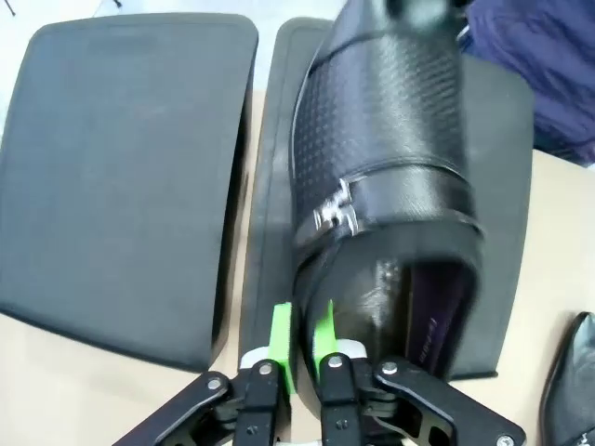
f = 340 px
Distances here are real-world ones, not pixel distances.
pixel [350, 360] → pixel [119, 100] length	8.6 in
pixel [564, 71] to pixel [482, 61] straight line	6.9 in
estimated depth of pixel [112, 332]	8.1 in
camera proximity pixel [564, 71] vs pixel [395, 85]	pixel [395, 85]
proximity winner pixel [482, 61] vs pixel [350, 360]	pixel [350, 360]
